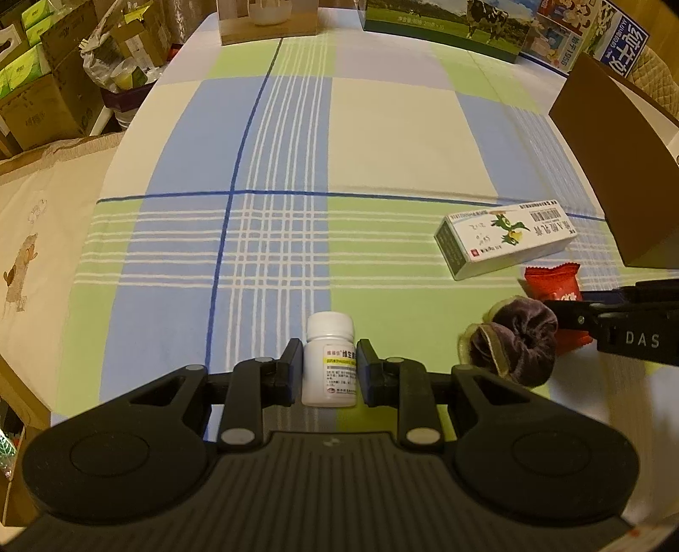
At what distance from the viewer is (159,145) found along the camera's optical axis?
0.795ft

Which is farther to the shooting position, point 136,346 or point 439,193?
point 439,193

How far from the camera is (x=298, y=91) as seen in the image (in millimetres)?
286

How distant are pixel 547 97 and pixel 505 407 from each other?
1.686ft

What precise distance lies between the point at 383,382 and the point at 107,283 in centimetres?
19.5

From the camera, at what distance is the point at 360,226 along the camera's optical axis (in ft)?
0.717

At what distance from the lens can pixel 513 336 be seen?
0.484ft

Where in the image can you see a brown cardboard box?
[615,169]

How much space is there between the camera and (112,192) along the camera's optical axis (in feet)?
0.712

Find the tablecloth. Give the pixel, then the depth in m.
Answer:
[296, 148], 0.248 m

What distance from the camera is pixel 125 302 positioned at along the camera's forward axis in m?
0.179

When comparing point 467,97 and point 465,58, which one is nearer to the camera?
point 467,97

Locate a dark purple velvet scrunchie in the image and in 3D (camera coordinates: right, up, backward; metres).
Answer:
[515,344], at (0.098, -0.040, -0.146)

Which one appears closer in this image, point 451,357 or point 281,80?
point 451,357

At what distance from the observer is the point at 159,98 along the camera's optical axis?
27.5 cm

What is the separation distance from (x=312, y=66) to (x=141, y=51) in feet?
2.249

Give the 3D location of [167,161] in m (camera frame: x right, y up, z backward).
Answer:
(-0.140, 0.093, -0.234)

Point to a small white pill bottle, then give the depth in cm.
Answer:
(329,361), 14.1 cm

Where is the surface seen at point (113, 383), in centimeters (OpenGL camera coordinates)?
(-13.6, -7.0, -15.3)

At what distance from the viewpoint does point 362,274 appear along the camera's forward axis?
0.202 metres

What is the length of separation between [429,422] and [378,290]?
134 millimetres
